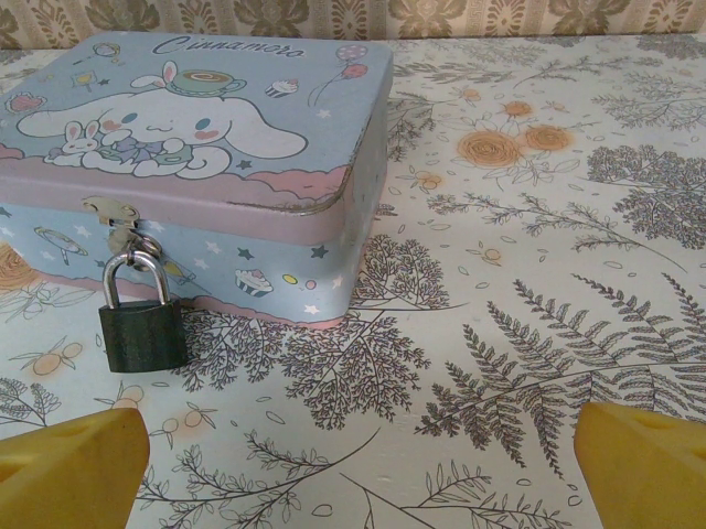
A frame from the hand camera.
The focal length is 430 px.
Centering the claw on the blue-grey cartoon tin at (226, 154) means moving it 0.049 m left and 0.041 m up.
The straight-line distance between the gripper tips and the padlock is 0.121 m.
